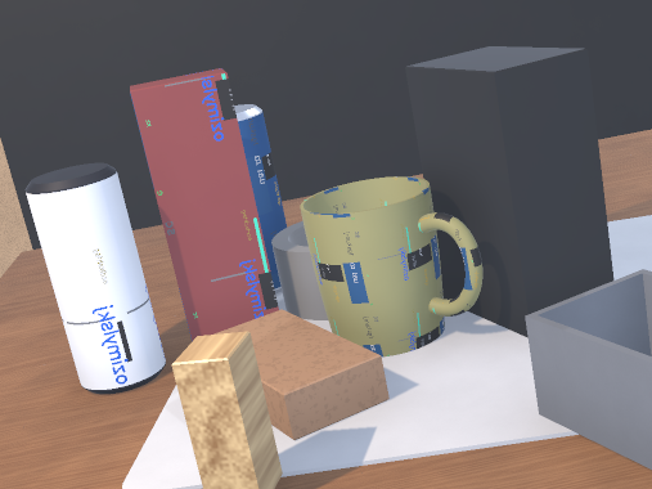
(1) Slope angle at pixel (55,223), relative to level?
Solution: 90 deg
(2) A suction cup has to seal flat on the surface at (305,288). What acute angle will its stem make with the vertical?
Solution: 90 deg
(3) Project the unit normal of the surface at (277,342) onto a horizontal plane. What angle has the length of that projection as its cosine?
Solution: 90 deg
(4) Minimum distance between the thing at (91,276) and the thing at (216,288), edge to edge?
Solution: 0.8 inches
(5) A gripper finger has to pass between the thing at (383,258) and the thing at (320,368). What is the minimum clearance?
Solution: 0.6 inches
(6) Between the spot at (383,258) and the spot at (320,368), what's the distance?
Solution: 3.2 inches
